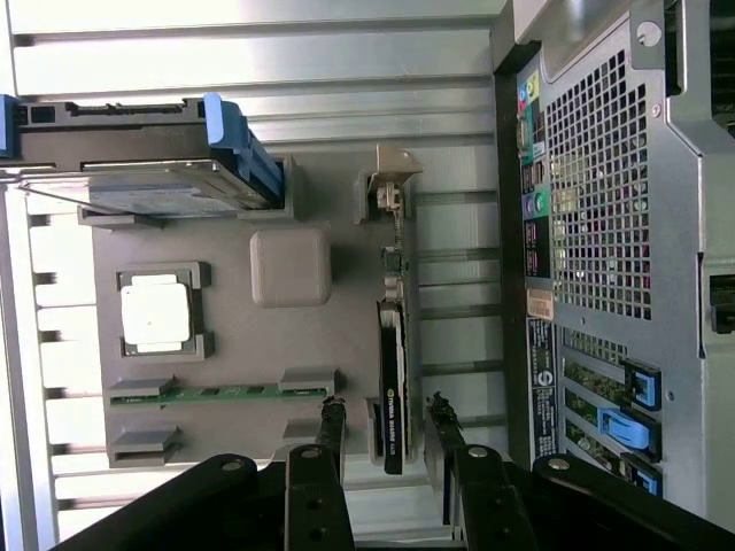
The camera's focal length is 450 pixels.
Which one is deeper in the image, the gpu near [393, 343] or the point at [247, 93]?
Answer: point at [247, 93]
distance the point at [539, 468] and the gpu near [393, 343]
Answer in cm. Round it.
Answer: 14
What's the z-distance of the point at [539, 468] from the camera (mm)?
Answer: 98
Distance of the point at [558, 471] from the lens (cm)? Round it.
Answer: 10
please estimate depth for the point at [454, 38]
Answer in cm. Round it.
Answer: 31
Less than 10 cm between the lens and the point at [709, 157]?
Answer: no
